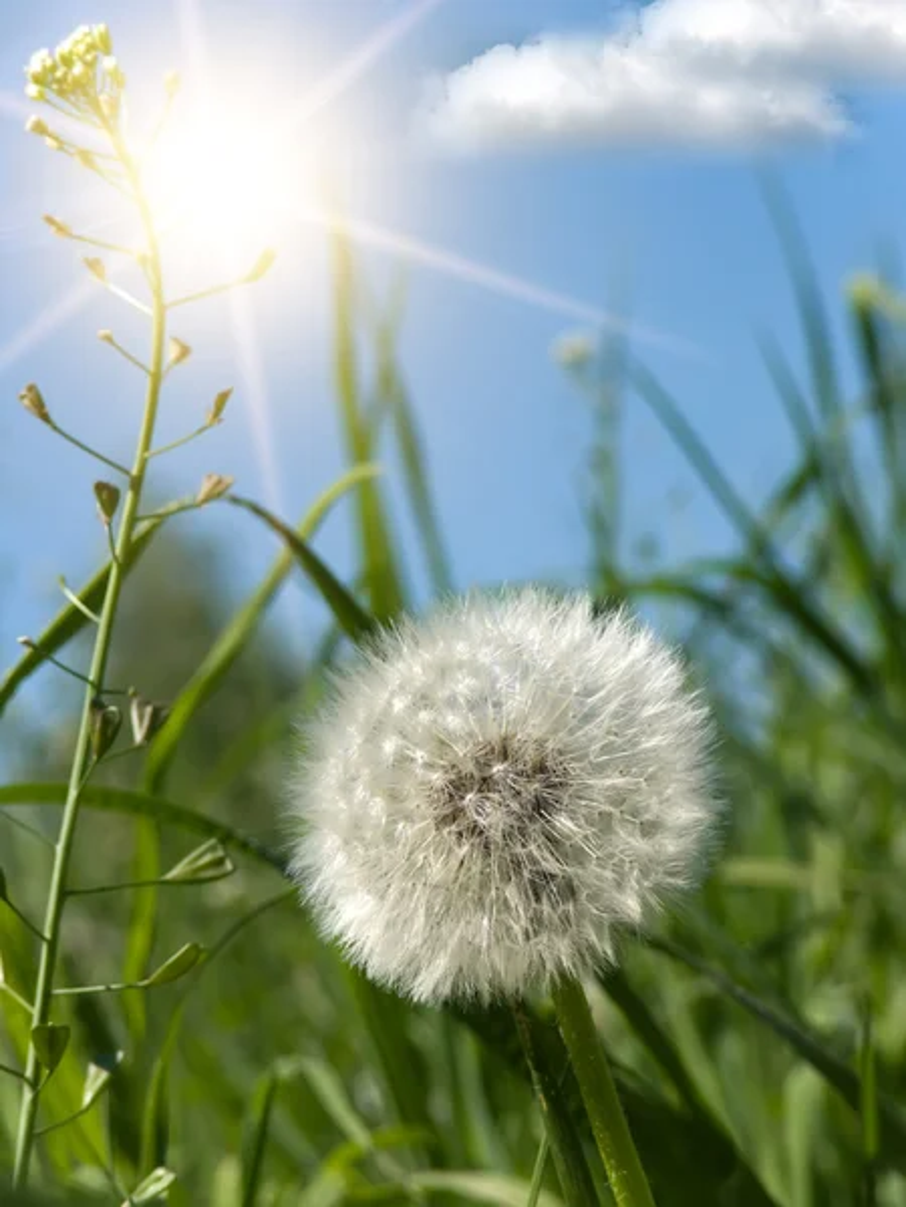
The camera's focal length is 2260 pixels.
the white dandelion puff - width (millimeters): 50
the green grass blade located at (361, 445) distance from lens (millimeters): 403
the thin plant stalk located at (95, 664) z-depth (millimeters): 244
